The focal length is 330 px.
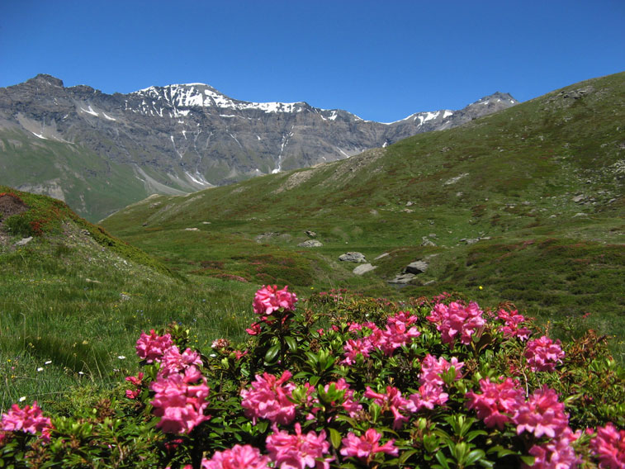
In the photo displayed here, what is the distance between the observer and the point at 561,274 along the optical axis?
24.5 metres

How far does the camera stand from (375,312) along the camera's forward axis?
22.2ft

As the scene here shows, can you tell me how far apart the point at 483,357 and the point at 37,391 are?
205 inches

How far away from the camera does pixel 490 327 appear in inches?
144

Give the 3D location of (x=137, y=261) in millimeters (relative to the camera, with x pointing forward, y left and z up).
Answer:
(20406, 10819, -1659)

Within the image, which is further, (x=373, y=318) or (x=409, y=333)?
(x=373, y=318)

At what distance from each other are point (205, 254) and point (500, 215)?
52.9 meters

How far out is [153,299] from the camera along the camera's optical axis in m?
11.0

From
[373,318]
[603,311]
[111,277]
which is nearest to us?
[373,318]

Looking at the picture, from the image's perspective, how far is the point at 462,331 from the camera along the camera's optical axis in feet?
10.5

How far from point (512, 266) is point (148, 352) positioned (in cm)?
3254

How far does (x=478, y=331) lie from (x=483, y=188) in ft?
279

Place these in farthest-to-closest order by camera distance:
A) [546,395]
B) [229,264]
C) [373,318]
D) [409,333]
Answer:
[229,264]
[373,318]
[409,333]
[546,395]

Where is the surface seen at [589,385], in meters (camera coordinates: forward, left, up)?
(2.69, -2.25, -1.23)

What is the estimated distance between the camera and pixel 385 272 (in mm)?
38875

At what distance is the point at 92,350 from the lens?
550 cm

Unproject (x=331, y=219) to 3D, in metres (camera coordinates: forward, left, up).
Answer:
(79.00, -4.54, 3.66)

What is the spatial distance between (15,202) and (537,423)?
75.2 feet

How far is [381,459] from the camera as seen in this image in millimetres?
1836

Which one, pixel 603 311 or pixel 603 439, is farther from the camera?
pixel 603 311

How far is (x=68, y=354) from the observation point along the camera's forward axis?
17.1 feet

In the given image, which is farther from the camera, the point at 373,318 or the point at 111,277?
the point at 111,277

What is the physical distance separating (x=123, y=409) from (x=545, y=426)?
3.65m
